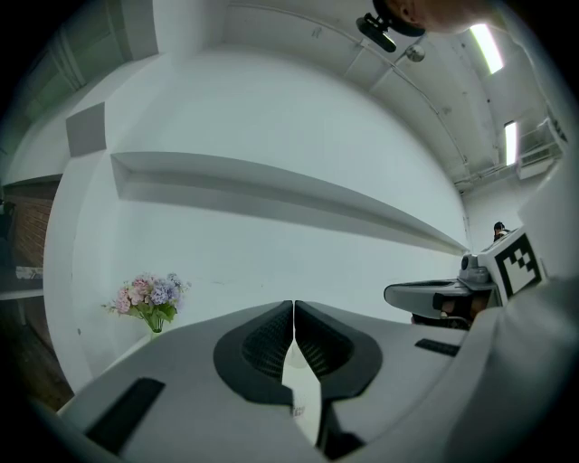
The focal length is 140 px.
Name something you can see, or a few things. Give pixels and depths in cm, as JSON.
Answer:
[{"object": "ledge", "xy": [271, 193], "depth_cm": 61.9}]

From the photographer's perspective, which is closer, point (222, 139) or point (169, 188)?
point (222, 139)

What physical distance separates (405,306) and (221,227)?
0.594 m

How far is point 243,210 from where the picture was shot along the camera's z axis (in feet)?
1.852

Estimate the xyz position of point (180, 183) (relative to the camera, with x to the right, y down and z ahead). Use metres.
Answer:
(-0.496, -0.222, 0.487)

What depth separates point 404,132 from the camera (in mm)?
1122

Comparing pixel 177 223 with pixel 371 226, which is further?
pixel 371 226

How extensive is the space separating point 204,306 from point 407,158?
5.735ft

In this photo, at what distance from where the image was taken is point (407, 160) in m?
0.919

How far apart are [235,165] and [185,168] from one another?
0.232 meters

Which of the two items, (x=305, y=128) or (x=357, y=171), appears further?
(x=357, y=171)

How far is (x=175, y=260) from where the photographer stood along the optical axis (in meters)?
0.442

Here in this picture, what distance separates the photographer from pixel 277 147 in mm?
482

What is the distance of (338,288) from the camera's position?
2.126ft

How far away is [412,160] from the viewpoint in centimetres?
98.0

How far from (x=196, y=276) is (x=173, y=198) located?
0.348 metres

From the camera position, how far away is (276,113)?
1.694ft

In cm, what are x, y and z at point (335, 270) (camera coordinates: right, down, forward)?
(21.3, 19.0, 65.9)
